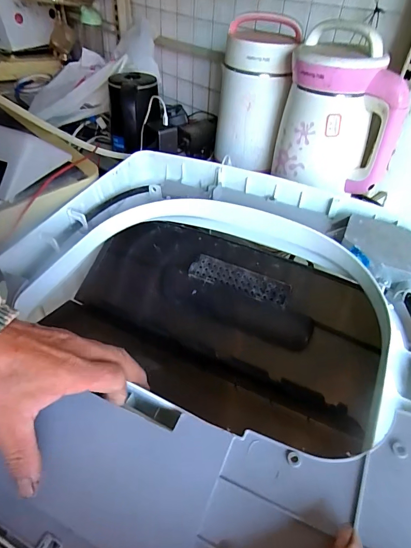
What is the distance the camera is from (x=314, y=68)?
23.26 inches

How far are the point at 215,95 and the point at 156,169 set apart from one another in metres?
0.503

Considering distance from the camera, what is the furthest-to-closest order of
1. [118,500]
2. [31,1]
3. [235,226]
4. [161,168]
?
1. [31,1]
2. [161,168]
3. [235,226]
4. [118,500]

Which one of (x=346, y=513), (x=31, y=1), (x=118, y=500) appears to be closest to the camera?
(x=346, y=513)

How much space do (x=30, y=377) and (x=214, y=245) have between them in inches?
15.38

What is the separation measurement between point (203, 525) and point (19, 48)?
154.4 centimetres

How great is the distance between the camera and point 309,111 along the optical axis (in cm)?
63.9

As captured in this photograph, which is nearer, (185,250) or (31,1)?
(185,250)

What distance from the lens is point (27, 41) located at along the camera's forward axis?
4.042 ft

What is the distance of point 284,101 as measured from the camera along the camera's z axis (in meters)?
0.740

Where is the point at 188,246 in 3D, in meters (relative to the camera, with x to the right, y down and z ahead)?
(-0.030, -0.048, 0.631)

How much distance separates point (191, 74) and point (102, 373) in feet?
3.427

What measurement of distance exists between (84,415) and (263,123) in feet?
2.238

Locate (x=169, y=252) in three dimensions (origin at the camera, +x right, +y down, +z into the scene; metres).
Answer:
(-0.065, -0.039, 0.639)

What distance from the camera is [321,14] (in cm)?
74.3

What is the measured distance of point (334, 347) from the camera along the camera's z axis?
1.702ft

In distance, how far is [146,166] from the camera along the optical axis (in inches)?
26.86

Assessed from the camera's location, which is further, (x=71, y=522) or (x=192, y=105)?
(x=192, y=105)

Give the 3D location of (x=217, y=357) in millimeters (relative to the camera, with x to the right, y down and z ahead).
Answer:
(17, 120, 519)

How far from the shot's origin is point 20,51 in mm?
1254

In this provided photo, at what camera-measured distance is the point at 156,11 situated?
3.350 feet

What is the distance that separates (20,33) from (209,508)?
1514mm

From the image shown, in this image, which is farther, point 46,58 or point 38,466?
point 46,58
